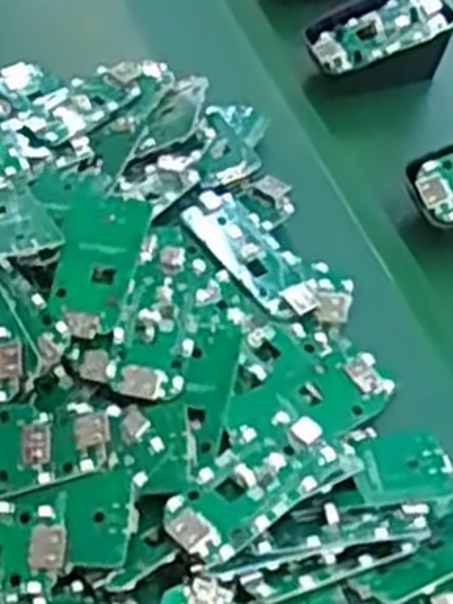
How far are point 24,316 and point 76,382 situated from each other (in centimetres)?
3.1

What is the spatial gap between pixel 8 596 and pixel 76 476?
0.045 m

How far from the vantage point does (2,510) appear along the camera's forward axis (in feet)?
1.191

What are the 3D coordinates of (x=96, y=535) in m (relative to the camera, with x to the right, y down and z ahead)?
(-0.043, 0.078, 0.357)

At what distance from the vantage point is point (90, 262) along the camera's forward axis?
0.410 m

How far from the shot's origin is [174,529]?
0.354m

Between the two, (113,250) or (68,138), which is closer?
(113,250)

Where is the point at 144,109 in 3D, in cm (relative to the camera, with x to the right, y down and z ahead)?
(-3.9, -9.1, 50.0)

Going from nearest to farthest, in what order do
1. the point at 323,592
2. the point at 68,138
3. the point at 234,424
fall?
the point at 323,592 → the point at 234,424 → the point at 68,138

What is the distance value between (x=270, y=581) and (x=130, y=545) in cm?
4.6

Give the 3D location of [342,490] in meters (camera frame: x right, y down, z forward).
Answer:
(0.039, 0.064, 0.375)

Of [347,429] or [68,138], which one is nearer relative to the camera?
[347,429]

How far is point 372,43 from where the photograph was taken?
0.531m

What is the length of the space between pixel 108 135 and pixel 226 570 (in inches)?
8.46

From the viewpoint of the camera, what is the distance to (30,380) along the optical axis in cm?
37.9

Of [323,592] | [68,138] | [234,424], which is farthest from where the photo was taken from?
[68,138]

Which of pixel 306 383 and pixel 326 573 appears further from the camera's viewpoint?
pixel 306 383

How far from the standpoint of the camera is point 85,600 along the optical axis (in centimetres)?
35.0

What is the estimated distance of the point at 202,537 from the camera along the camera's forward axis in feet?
1.152

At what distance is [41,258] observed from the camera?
40.8 centimetres

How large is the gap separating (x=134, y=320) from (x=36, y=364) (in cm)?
4.0

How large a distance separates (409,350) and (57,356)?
0.146 metres

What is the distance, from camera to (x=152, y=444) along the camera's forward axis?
0.375 m
